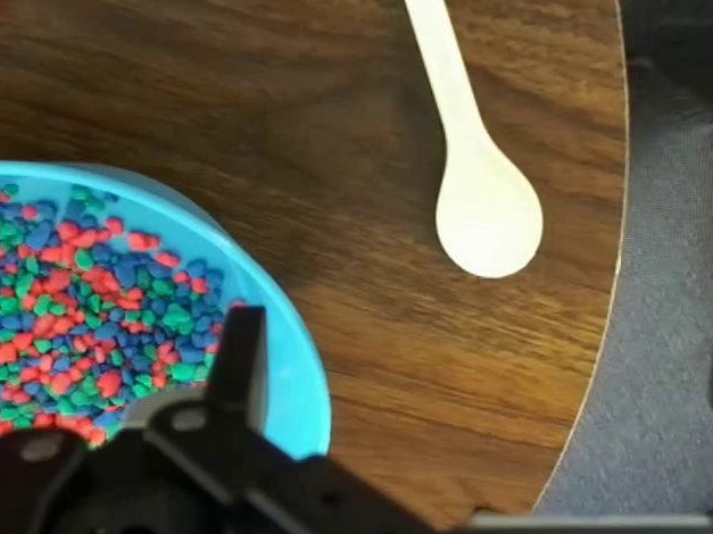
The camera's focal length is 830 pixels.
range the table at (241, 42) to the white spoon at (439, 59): 6.5 cm
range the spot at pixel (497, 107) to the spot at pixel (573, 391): 13.1 cm
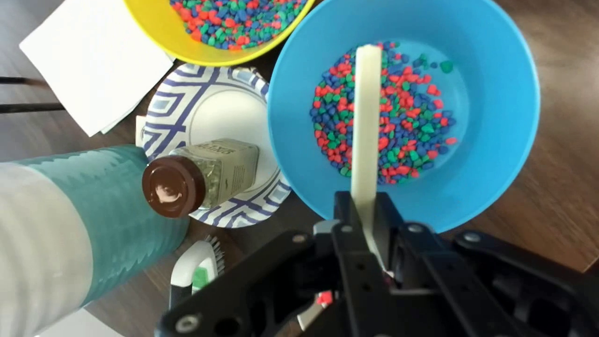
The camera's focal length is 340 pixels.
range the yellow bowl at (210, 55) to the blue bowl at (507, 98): 21.9 cm
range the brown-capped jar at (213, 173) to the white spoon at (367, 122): 14.3 cm
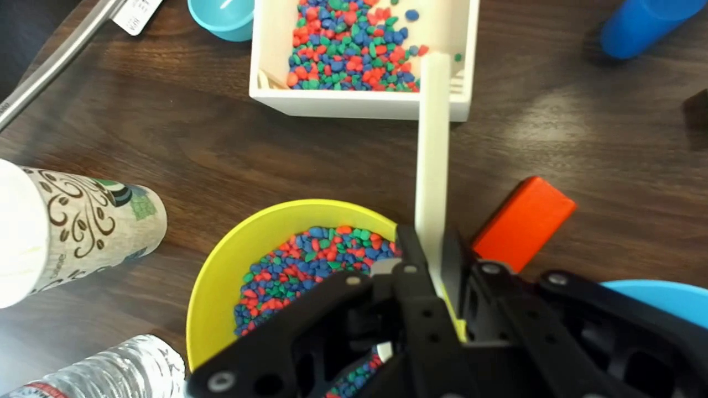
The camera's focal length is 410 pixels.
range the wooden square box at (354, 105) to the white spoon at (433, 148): 11.1 cm
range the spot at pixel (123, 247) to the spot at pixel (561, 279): 28.3 cm
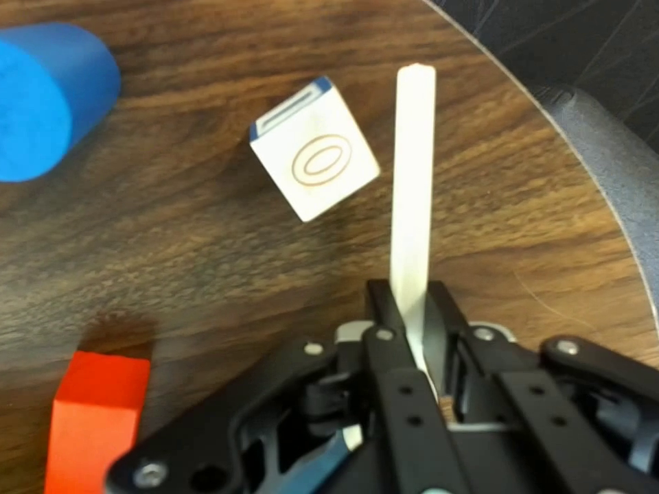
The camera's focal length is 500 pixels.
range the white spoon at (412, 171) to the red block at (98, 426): 14.1 cm
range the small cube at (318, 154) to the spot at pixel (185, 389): 12.5 cm
